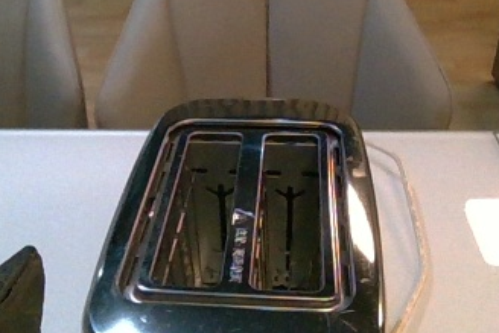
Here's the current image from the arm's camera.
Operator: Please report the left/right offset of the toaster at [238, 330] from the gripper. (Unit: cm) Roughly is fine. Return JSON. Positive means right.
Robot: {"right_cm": -1}
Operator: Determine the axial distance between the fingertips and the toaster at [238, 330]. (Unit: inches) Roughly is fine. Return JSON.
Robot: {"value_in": 5}
